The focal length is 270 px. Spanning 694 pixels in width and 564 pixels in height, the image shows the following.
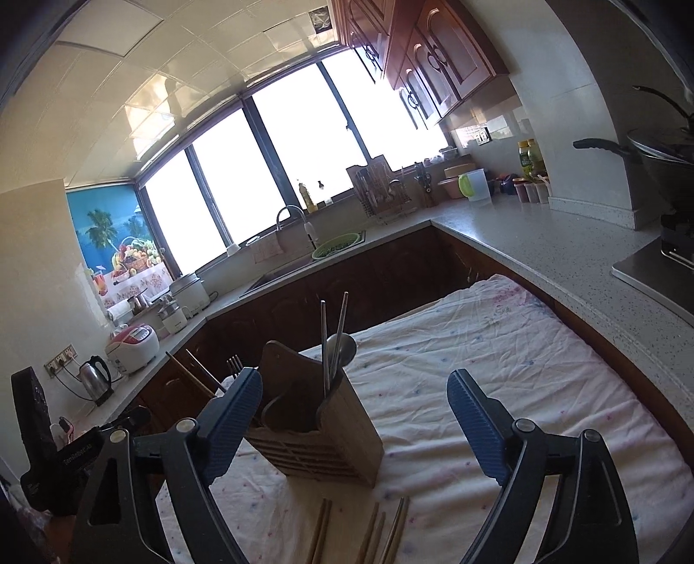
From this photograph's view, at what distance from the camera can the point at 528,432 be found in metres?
0.06

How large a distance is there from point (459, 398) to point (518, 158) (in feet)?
4.57

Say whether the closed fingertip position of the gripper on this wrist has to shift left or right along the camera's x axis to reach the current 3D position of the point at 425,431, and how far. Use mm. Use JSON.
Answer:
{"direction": "right", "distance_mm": 90}

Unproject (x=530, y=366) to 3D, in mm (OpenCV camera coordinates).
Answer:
(245, 95, 298)

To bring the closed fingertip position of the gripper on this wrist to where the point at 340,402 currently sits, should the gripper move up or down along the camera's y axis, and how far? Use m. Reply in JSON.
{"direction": "down", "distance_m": 0.065}

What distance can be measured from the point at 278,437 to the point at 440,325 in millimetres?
359

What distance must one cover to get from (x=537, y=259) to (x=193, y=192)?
2507 mm

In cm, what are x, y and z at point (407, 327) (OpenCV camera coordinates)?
(11.1, 6.2, 52.9)

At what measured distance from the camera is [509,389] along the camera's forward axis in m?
0.29

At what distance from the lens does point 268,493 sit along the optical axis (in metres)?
0.28

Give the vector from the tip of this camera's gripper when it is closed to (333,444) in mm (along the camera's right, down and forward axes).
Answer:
(-19, 101, 92)

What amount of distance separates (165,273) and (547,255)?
2640 mm

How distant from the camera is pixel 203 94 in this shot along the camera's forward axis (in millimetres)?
1370

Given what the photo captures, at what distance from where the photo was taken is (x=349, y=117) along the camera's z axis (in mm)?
1685

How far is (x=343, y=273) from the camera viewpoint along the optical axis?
141.2cm

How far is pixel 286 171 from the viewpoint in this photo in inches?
74.53

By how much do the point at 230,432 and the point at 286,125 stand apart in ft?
7.30

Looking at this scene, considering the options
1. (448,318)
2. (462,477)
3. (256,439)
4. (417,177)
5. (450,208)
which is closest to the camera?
(462,477)

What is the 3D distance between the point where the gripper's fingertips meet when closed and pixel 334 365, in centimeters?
11.7

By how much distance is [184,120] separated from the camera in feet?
5.23

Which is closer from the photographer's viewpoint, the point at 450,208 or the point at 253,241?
the point at 450,208

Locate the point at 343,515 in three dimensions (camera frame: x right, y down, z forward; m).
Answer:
(-0.009, 0.244, 0.225)

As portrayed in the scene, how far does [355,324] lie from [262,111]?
1814 millimetres

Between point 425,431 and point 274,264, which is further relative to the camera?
point 274,264

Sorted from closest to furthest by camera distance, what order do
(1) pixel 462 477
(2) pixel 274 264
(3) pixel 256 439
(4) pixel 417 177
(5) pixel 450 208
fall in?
(1) pixel 462 477, (3) pixel 256 439, (5) pixel 450 208, (4) pixel 417 177, (2) pixel 274 264

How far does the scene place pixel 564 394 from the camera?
22.9 centimetres

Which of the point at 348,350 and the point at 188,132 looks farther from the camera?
the point at 188,132
